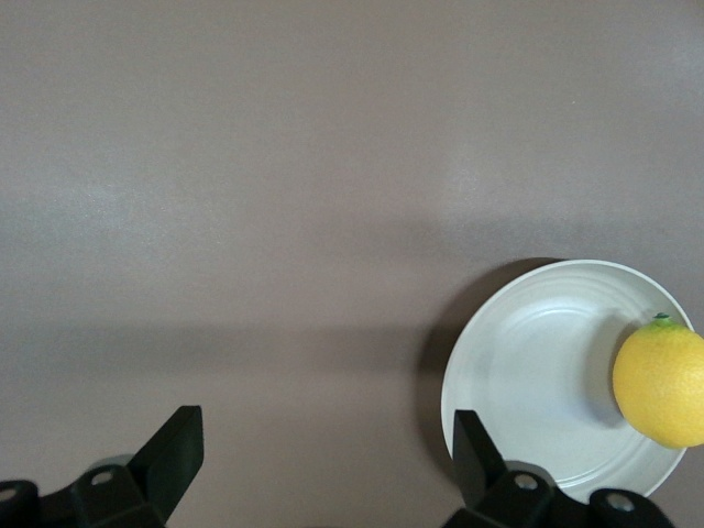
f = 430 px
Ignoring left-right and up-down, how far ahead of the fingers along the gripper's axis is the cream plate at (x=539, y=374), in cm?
Approximately 15.1 centimetres.
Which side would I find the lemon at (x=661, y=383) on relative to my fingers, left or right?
That's right.
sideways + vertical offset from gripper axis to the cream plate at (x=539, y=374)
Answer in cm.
To line the gripper up with the cream plate at (x=539, y=374) in its own frame, it should move 14.8 centimetres right and 3.0 centimetres down.
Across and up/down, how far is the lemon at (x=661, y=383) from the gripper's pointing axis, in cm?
Aligning the claw with the lemon at (x=661, y=383) in the gripper's own frame takes 20.9 centimetres right and 2.2 centimetres down.
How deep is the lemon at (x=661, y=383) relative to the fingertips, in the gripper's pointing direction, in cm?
10.9 centimetres.
